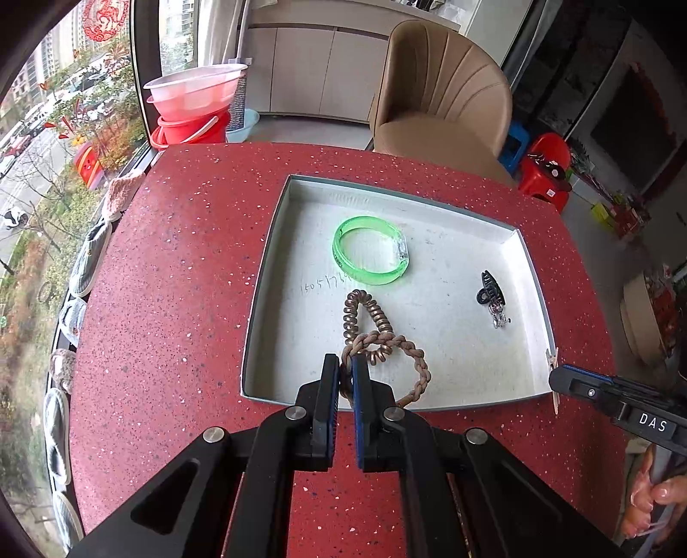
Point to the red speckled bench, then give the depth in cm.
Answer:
(171, 300), 20.0 cm

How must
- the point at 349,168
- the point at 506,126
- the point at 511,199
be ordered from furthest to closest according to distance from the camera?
the point at 506,126, the point at 511,199, the point at 349,168

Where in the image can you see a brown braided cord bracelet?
(397,356)

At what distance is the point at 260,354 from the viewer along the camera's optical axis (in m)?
0.19

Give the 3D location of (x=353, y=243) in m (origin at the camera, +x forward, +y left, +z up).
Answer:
(0.260, -0.007, 0.050)

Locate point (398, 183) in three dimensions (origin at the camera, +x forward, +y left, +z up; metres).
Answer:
(0.332, -0.070, 0.149)

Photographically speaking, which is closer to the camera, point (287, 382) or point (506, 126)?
point (287, 382)

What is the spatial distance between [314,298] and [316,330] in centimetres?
2.9

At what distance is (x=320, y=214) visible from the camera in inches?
10.67

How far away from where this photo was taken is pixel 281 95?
1159mm

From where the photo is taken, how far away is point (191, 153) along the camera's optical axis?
295mm

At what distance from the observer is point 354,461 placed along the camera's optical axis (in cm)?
17.2

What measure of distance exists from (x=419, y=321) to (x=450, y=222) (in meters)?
0.14

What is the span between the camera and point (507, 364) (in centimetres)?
23.2

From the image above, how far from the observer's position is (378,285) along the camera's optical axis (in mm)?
242

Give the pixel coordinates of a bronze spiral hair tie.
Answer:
(365, 319)

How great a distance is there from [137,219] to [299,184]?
19.7cm

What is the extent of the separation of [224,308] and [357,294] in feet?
0.37

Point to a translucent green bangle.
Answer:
[371,249]

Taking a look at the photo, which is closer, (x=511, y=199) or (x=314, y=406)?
(x=314, y=406)

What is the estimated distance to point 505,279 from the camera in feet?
0.94
